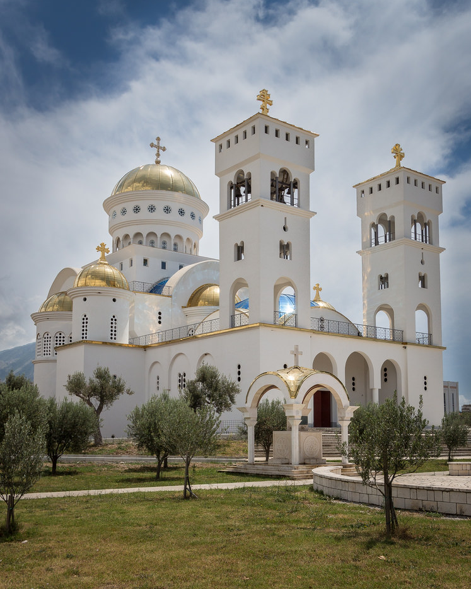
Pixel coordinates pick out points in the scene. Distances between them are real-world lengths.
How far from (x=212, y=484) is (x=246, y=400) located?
3629mm

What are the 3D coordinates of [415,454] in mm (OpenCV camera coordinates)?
(2472, 2200, 9048)

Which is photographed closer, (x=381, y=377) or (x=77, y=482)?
(x=77, y=482)

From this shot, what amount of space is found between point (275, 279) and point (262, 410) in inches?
304

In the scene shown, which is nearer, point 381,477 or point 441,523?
point 441,523

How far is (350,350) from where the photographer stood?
97.9 ft

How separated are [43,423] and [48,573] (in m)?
9.03

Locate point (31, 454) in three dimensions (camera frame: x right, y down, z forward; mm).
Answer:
(-2881, 2263, 9285)

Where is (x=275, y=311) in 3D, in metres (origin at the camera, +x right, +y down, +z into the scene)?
(1.76, 0.73, 28.77)

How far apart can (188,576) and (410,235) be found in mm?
28431

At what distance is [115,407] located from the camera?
31625 mm

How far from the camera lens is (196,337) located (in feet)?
96.2

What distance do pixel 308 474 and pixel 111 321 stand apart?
18.3 m

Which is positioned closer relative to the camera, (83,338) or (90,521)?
(90,521)

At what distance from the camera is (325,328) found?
32.6m

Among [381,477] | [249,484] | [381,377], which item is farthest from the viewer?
[381,377]

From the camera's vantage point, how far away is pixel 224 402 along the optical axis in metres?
25.1

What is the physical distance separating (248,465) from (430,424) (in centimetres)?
1675

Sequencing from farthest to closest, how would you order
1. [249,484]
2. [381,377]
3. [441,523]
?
1. [381,377]
2. [249,484]
3. [441,523]

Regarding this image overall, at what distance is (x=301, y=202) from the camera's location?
29090 millimetres

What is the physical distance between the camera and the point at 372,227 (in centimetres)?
3518

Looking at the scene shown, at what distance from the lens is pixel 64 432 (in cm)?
1897

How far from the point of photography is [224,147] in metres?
29.8
